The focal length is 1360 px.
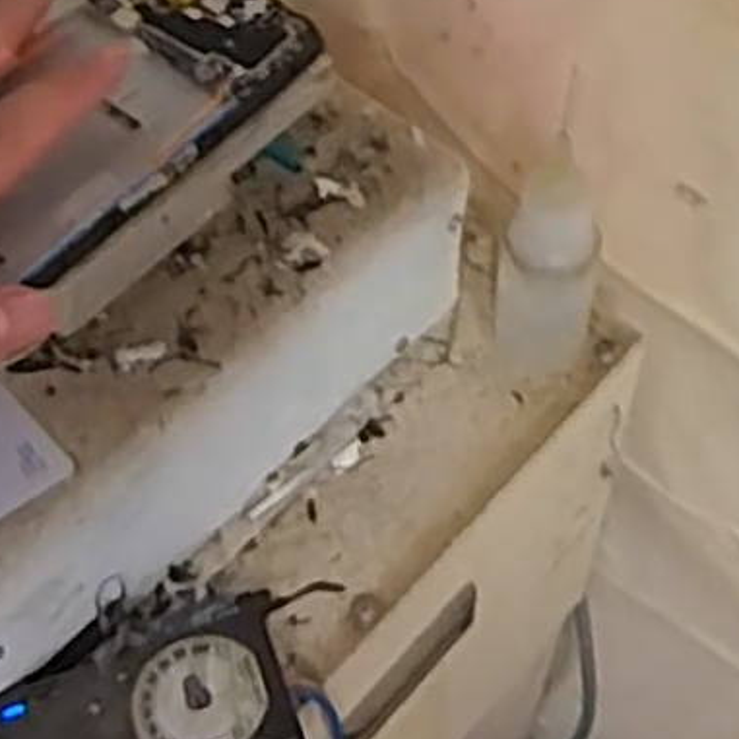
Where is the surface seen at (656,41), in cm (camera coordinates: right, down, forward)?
(10.9, -12.4, 50.9)

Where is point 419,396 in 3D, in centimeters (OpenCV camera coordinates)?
(1.9, 1.0, 51.7)

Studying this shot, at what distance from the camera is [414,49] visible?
0.61 metres

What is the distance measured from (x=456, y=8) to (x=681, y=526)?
303 millimetres

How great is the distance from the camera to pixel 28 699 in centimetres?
42.6

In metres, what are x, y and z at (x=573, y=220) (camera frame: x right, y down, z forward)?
(0.069, -0.050, 0.455)

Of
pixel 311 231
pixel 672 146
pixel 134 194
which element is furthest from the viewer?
pixel 672 146

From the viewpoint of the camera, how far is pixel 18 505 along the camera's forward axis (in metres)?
0.41

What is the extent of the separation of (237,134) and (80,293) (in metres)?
0.07

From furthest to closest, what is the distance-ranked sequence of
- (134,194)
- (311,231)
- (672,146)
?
1. (672,146)
2. (311,231)
3. (134,194)

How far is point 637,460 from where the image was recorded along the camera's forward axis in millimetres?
712

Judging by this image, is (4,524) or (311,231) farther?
(311,231)

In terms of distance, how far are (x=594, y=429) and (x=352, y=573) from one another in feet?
0.41

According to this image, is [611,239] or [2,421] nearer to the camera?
[2,421]

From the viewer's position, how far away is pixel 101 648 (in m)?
0.44

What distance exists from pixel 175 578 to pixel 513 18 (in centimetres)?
26.5

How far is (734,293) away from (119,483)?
27.8cm

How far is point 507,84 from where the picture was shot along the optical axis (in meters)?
0.58

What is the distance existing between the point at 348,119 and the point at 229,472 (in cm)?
13.4

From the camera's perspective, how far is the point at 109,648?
437 mm

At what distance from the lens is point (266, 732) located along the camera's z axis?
41.9 cm

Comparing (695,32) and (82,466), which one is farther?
(695,32)

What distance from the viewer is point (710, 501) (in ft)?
2.26
